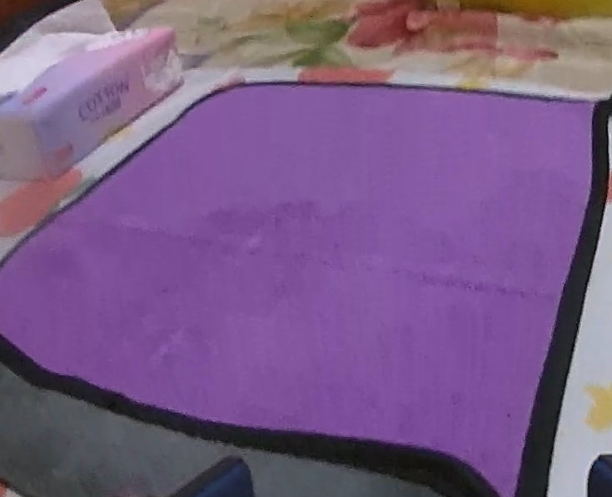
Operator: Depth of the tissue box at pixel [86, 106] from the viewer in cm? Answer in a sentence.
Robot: Its depth is about 43.1 centimetres.
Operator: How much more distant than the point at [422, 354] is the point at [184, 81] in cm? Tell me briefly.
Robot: Looks like 31.4 centimetres.
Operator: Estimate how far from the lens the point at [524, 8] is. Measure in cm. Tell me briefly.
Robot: Roughly 56.5 centimetres from the viewpoint.
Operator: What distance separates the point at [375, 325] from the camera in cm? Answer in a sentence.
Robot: I'd say 23.7 centimetres.
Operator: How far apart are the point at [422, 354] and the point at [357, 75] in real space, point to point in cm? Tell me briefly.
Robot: Straight line: 28.9 centimetres.
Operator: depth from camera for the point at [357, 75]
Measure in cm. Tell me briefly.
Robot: About 45.4 centimetres.
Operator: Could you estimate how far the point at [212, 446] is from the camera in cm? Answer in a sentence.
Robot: I'd estimate 19.3 centimetres.
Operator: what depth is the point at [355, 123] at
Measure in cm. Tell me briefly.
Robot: Somewhere near 38.3 centimetres.
